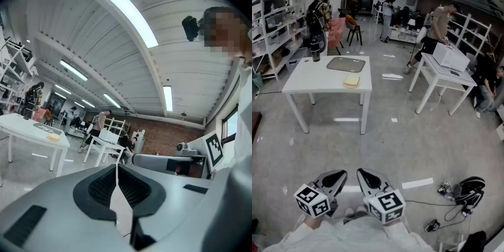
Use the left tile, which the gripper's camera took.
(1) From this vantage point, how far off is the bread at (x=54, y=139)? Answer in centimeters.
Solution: About 50.7cm.
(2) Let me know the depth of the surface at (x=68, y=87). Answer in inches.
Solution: Maybe 164.5in.
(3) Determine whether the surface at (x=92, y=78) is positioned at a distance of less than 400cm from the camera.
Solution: yes
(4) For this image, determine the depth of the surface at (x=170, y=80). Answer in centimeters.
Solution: It's roughly 177.8cm from the lens.
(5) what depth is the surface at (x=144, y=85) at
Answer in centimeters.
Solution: 244.9cm or so.
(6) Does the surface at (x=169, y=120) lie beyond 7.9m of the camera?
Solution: no
